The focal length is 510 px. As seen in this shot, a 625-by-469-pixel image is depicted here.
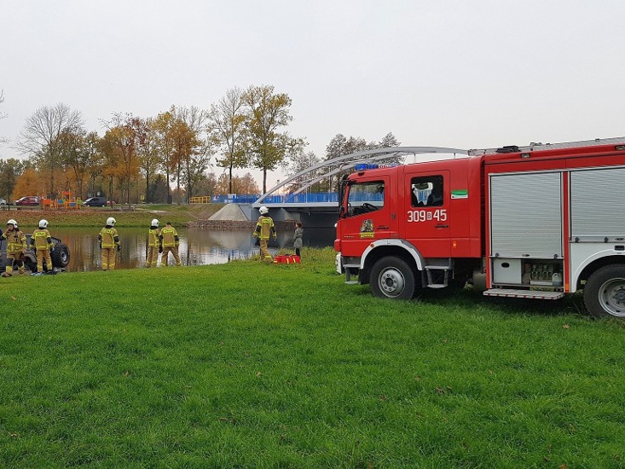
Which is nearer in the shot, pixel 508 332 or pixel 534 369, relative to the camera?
pixel 534 369

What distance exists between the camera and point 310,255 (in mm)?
21654

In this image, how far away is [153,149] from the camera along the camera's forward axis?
59989 mm

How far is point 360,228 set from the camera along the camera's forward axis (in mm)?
10288

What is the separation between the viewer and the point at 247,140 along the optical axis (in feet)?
187

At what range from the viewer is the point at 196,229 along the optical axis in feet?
175

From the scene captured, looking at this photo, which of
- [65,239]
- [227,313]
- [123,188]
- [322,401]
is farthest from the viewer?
[123,188]

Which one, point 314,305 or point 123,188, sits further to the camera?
point 123,188

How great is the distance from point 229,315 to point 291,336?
5.40 feet

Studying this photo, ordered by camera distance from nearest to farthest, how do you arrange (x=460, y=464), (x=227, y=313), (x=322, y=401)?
(x=460, y=464) → (x=322, y=401) → (x=227, y=313)

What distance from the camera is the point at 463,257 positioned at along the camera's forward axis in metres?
9.33

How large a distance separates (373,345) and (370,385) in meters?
1.48

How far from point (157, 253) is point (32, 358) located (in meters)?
15.4

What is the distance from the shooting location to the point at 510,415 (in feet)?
13.9

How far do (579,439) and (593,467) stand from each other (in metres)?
0.43

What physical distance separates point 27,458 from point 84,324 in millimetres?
4050

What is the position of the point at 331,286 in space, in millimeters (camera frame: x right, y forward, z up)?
(419, 11549, -1183)

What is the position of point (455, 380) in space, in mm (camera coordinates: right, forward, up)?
(1393, 5036, -1425)

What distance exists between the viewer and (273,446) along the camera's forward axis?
3724mm

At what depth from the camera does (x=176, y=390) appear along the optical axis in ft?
15.9

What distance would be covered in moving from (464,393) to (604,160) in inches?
198

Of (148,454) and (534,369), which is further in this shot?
(534,369)

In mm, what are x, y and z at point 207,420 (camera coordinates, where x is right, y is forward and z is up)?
(-867, 4188, -1539)
